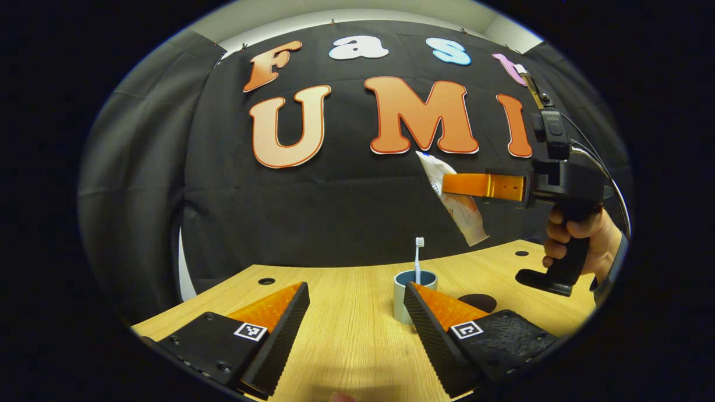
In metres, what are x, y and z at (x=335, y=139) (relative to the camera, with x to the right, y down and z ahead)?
(-0.071, -0.224, 0.562)

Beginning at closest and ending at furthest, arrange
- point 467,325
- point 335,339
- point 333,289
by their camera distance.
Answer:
point 467,325 → point 335,339 → point 333,289

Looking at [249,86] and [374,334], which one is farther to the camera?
[249,86]

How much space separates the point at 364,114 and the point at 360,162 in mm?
185

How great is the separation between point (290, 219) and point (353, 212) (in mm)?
217

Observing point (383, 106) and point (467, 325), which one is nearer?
point (467, 325)

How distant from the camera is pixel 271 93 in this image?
553 millimetres

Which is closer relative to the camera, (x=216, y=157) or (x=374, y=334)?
(x=374, y=334)

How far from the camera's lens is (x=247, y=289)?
433 millimetres

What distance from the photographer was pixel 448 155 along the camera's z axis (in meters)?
0.560

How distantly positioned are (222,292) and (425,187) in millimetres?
755

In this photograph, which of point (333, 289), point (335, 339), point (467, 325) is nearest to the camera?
point (467, 325)

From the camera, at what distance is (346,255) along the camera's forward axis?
24.26 inches

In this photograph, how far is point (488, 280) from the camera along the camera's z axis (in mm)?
381

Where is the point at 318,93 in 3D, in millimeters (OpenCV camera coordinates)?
(-135, -428, 539)

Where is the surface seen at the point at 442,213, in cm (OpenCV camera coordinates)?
(29.2, 4.7, 58.9)

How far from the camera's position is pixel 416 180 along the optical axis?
1.887 feet

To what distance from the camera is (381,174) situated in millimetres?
577

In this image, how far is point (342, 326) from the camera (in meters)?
0.295

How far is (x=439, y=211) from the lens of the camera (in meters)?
0.588

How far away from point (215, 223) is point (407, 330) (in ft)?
2.500

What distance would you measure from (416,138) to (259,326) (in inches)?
24.22

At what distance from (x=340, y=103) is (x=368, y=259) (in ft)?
2.021
